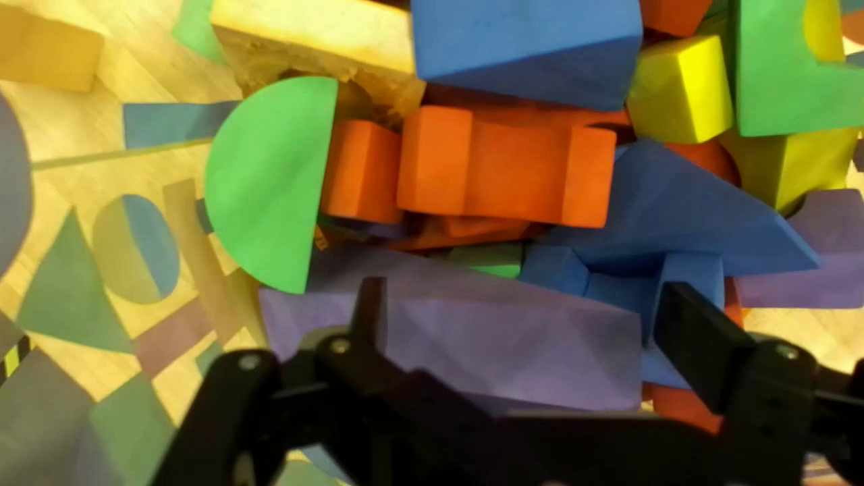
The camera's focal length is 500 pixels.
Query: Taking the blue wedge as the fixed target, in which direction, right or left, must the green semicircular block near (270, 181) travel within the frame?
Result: right
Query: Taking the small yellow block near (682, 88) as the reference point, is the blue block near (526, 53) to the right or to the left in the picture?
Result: left
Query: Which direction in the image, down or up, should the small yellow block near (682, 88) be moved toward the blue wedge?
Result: down
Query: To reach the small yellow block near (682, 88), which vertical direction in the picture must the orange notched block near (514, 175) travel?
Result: up
